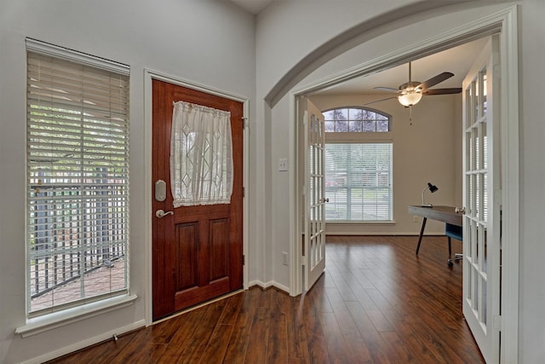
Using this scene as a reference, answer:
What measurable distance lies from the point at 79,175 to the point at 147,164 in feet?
1.46

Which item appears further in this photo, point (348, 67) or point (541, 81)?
point (348, 67)

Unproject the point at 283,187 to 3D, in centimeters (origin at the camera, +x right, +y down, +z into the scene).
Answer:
(12, 6, 277)

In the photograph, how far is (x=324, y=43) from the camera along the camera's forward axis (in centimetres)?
226

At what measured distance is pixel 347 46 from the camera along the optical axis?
2.23 meters

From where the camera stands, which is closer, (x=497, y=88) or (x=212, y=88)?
(x=497, y=88)

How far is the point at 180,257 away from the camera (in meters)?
2.31

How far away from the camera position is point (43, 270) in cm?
169

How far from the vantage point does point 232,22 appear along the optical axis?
272 cm

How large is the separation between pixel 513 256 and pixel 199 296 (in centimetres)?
230

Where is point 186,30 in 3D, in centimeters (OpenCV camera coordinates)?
(-76, -133, 236)

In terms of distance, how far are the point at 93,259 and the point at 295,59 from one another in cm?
234

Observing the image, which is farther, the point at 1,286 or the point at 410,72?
the point at 410,72

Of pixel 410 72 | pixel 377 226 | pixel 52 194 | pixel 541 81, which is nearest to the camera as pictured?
pixel 541 81

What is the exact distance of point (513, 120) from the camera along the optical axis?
142cm

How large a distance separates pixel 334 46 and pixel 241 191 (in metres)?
1.60

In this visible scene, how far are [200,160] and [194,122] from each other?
1.13 ft

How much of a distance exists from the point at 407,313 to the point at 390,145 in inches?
164

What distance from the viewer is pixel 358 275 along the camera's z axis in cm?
328

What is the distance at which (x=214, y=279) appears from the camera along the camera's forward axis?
101 inches

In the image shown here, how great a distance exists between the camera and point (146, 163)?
2.11 m

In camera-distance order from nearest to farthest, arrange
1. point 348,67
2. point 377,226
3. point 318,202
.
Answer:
1. point 348,67
2. point 318,202
3. point 377,226

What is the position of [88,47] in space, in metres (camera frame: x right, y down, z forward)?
(-1.27, -0.93, 1.84)
